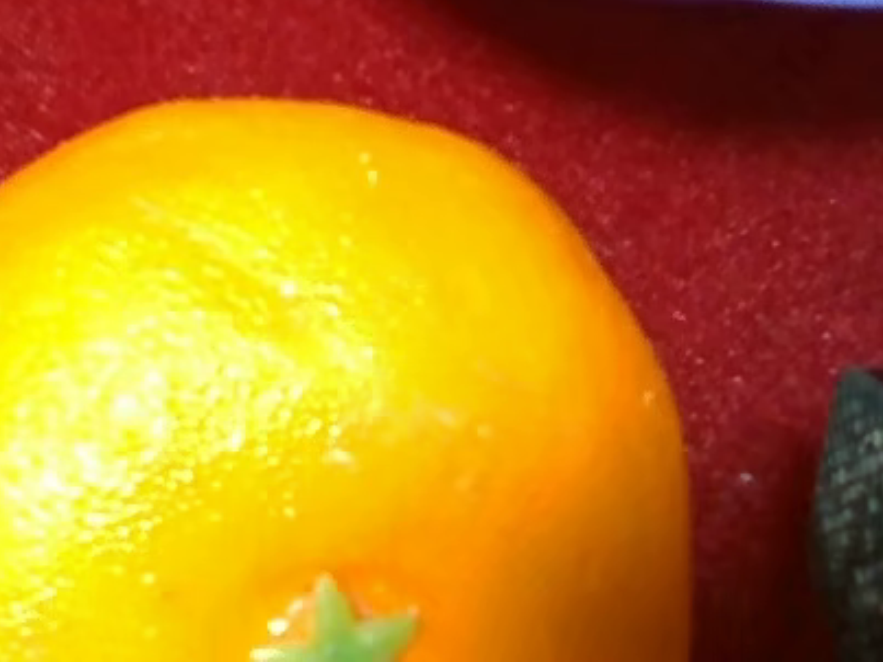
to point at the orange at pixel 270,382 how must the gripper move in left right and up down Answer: Left 0.004 m; up 0.023 m.
